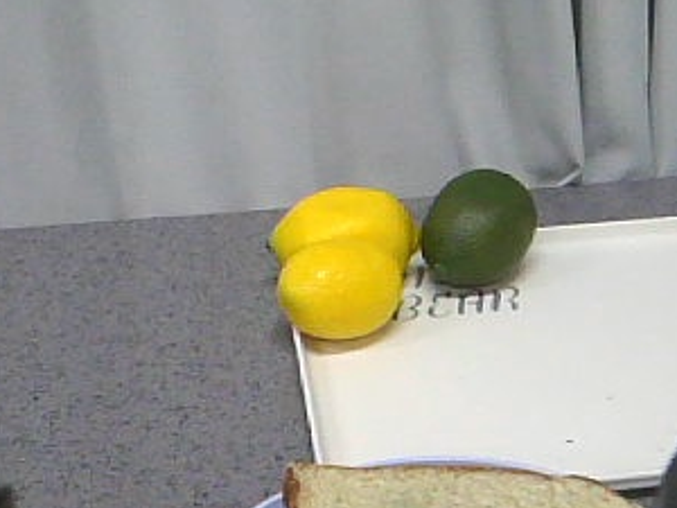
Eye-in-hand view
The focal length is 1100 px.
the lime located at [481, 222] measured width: 0.063 m
